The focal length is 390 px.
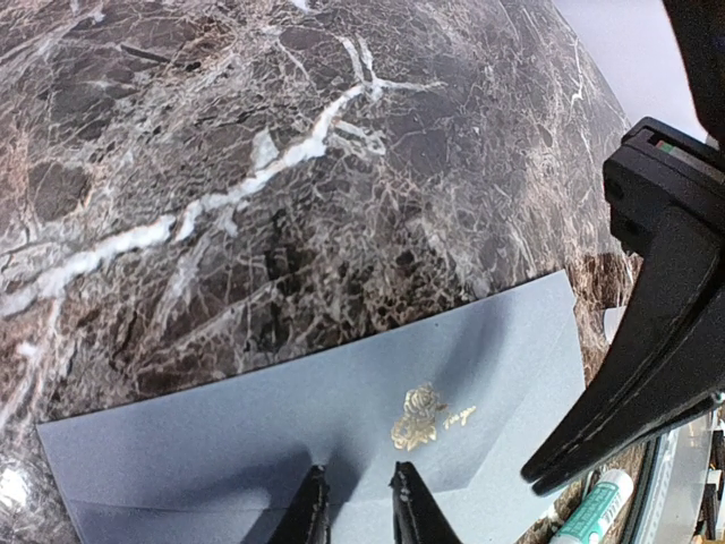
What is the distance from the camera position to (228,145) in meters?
0.10

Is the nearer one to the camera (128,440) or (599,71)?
(128,440)

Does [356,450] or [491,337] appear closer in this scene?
[356,450]

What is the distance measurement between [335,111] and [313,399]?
0.306ft

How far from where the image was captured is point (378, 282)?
0.12 metres

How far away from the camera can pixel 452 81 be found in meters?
0.17

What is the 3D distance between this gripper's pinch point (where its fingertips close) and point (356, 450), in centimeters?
1.2

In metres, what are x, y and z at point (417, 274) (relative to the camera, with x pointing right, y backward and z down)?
(0.022, -0.131, 0.000)

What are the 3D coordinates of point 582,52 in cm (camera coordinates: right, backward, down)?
(26.6, -34.5, -25.5)

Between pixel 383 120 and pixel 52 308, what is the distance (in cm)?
12.3

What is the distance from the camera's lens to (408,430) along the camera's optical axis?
114 millimetres

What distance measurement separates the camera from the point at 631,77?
394mm

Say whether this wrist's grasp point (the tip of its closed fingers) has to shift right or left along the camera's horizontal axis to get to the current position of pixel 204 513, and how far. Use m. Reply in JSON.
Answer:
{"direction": "left", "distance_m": 0.039}

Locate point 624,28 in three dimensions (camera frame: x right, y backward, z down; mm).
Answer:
(354, -349, -318)

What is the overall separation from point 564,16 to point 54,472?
60.5 centimetres

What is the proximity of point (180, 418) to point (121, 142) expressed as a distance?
0.236ft

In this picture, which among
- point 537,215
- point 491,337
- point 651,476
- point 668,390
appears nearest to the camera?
point 668,390

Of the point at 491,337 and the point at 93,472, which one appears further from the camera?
the point at 491,337

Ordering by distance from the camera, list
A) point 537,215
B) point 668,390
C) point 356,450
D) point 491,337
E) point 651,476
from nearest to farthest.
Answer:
1. point 668,390
2. point 356,450
3. point 491,337
4. point 537,215
5. point 651,476

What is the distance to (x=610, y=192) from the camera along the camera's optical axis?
9.5 centimetres

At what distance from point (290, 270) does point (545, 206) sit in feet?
0.50

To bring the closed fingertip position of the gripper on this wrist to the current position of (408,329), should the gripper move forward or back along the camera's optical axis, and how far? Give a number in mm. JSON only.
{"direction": "forward", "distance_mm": 31}

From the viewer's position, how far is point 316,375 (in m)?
0.10

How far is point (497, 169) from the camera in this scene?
6.78 inches

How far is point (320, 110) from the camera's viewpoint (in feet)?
0.40

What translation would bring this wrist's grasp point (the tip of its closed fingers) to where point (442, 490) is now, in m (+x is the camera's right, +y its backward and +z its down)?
(0.028, -0.025, 0.020)

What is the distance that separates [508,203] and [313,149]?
3.96 inches
